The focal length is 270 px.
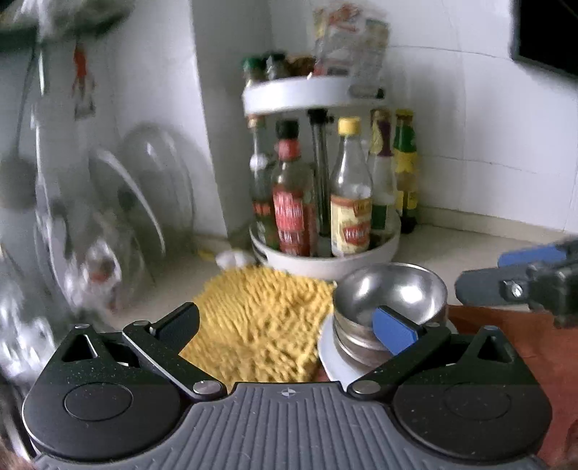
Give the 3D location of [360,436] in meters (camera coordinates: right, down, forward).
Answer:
(0.014, 0.038, 0.043)

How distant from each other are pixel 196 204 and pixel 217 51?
1.011ft

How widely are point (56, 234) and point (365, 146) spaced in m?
0.550

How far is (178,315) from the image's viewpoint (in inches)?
4.57

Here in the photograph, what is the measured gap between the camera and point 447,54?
37.9 centimetres

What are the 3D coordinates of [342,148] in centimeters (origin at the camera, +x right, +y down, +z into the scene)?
(7.1, -13.0, 34.2)

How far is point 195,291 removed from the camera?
18.00 inches

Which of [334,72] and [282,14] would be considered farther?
[282,14]

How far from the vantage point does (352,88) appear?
0.310 metres

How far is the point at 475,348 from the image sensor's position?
6.6 centimetres

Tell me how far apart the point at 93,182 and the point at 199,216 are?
0.269 metres

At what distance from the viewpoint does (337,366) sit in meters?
0.264

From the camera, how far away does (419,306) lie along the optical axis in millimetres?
240

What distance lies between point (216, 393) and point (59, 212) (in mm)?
504

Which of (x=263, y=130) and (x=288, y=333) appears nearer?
(x=288, y=333)

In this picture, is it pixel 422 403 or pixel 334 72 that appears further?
pixel 334 72

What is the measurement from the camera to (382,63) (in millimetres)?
312

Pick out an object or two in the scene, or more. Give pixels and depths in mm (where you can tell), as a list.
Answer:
- white flowered plate (331, 356): 275 mm
- yellow mat (260, 325): 352 mm
- brown cloth (547, 355)
